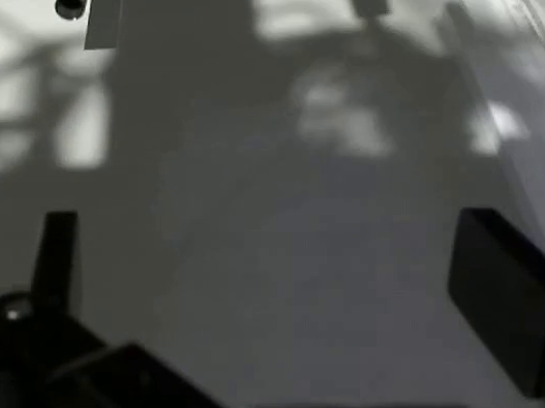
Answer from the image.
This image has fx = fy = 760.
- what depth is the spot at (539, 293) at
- Around 14cm.
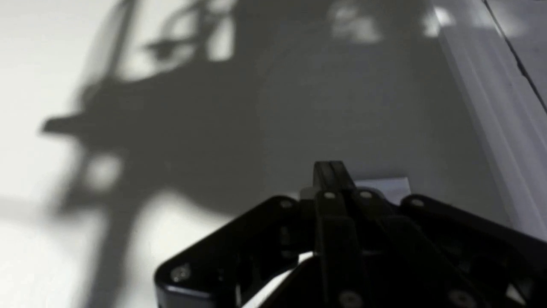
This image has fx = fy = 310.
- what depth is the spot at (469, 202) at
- Around 24cm.
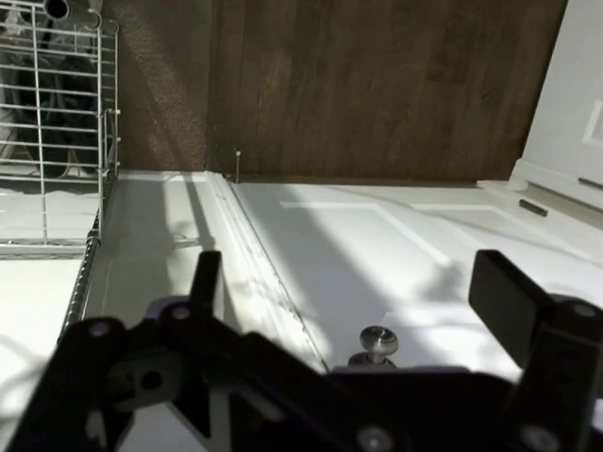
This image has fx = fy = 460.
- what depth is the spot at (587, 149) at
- Around 161cm.
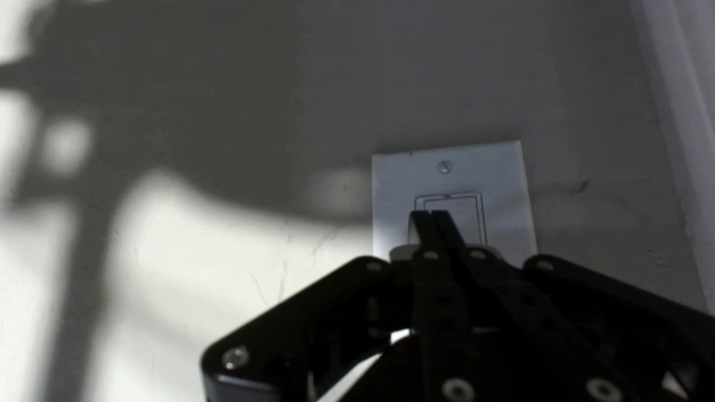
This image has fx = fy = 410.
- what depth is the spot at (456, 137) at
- Around 22cm.
